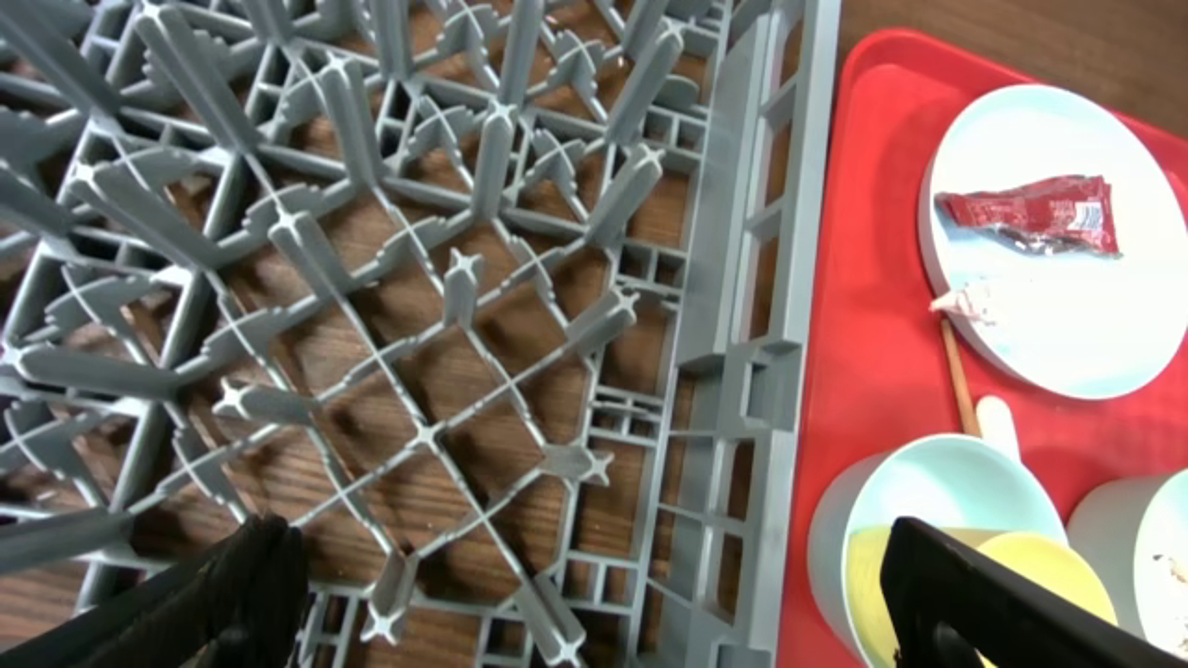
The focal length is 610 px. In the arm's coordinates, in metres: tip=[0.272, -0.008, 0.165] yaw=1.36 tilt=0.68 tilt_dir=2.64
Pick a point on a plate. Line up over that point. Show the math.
Plate: pixel (1090, 346)
Going straight down, the gripper lands at: (504, 489)
Error right in the image ≈ 0.337 m
Error up in the image ≈ 0.078 m
Image right, in the arm's axes = (cos(yaw), sin(yaw)) = (cos(1.36), sin(1.36)) = (0.209, 0.978)
Image up, in the arm's axes = (-sin(yaw), cos(yaw)) = (-0.978, 0.209)
Move = error right × image right + error up × image up = 0.337 × (0.209, 0.978) + 0.078 × (-0.978, 0.209) = (-0.006, 0.346) m
New position = tip + move = (0.272, -0.008) + (-0.006, 0.346) = (0.266, 0.338) m
Distance to move = √((-0.006)² + 0.346²) = 0.346 m
Lined up to begin with (within 0.02 m)? 0.346 ≥ 0.02, so no
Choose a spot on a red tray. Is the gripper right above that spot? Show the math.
Red tray: pixel (880, 401)
Going straight down, the gripper lands at: (504, 489)
Error right in the image ≈ 0.194 m
Error up in the image ≈ 0.043 m
Image right, in the arm's axes = (cos(yaw), sin(yaw)) = (cos(1.36), sin(1.36)) = (0.209, 0.978)
Image up, in the arm's axes = (-sin(yaw), cos(yaw)) = (-0.978, 0.209)
Move = error right × image right + error up × image up = 0.194 × (0.209, 0.978) + 0.043 × (-0.978, 0.209) = (-0.002, 0.199) m
New position = tip + move = (0.272, -0.008) + (-0.002, 0.199) = (0.270, 0.191) m
Distance to move = √((-0.002)² + 0.199²) = 0.199 m
Lined up (within 0.02 m)? 0.199 ≥ 0.02, so no
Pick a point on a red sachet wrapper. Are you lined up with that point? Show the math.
Red sachet wrapper: pixel (1049, 214)
Going straight down, the gripper lands at: (504, 489)
Error right in the image ≈ 0.302 m
Error up in the image ≈ 0.150 m
Image right, in the arm's axes = (cos(yaw), sin(yaw)) = (cos(1.36), sin(1.36)) = (0.209, 0.978)
Image up, in the arm's axes = (-sin(yaw), cos(yaw)) = (-0.978, 0.209)
Move = error right × image right + error up × image up = 0.302 × (0.209, 0.978) + 0.150 × (-0.978, 0.209) = (-0.084, 0.327) m
New position = tip + move = (0.272, -0.008) + (-0.084, 0.327) = (0.188, 0.319) m
Distance to move = √((-0.084)² + 0.327²) = 0.338 m
Lined up (within 0.02 m)? 0.338 ≥ 0.02, so no
